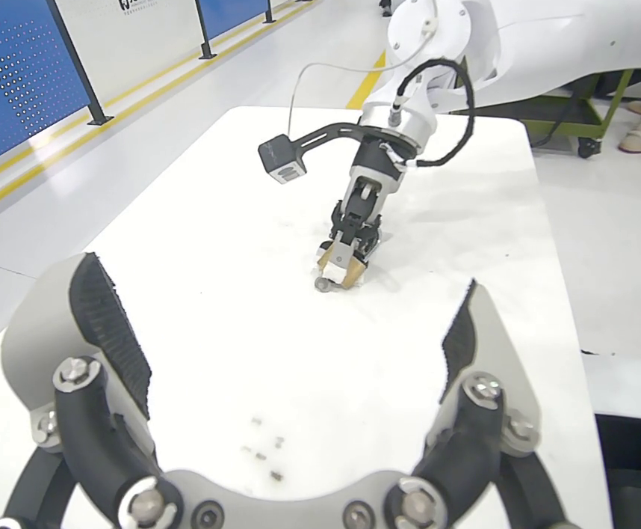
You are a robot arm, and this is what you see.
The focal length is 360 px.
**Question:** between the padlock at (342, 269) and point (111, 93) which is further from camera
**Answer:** I think point (111, 93).

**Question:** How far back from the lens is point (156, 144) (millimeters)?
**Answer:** Point (156, 144) sits about 2046 millimeters away.

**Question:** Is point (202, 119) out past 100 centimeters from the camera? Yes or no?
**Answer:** yes

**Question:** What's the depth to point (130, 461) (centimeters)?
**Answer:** I'd say 6.3 centimeters.

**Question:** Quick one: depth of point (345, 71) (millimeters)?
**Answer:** I'd say 2808 millimeters.

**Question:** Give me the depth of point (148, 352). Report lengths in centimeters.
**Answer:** It's about 34.7 centimeters away.

